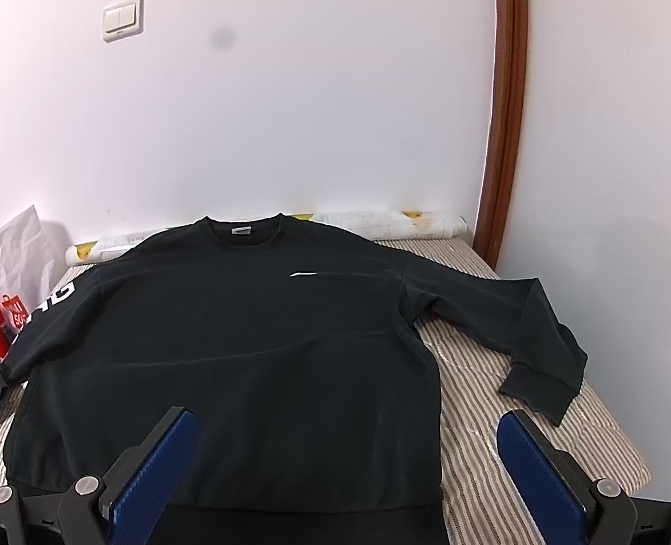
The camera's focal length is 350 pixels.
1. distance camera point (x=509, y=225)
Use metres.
About 0.75 metres.
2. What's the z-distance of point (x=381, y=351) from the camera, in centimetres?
About 41 centimetres.
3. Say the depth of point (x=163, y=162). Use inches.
About 26 inches.
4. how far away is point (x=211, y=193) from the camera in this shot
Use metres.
About 0.70 metres.
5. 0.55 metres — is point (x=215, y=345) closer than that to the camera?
Yes.
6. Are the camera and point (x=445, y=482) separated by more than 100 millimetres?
Yes.
